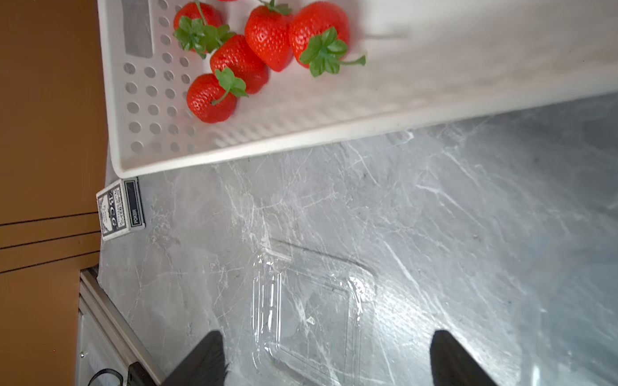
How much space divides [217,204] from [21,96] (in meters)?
0.337

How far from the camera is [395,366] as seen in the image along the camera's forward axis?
20.0 centimetres

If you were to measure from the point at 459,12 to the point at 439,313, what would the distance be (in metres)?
0.163

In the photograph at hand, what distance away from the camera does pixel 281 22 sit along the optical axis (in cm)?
21.3

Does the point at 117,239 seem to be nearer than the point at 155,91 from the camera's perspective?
No

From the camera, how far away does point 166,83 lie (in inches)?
11.11

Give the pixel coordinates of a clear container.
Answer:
(311, 323)

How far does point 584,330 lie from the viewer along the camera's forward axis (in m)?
0.136

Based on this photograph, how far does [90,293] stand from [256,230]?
1.425ft

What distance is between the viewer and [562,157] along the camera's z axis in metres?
0.135

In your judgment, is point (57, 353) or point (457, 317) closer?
point (457, 317)

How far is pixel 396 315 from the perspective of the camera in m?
0.196

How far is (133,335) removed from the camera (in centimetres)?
44.9

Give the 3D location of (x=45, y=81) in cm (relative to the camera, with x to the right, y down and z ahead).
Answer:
(-36.1, -14.4, 42.9)

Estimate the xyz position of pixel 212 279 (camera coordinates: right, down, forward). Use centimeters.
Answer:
(-9.8, 8.2, 32.0)

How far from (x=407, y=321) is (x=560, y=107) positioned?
5.53 inches

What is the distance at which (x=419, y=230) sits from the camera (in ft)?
0.595
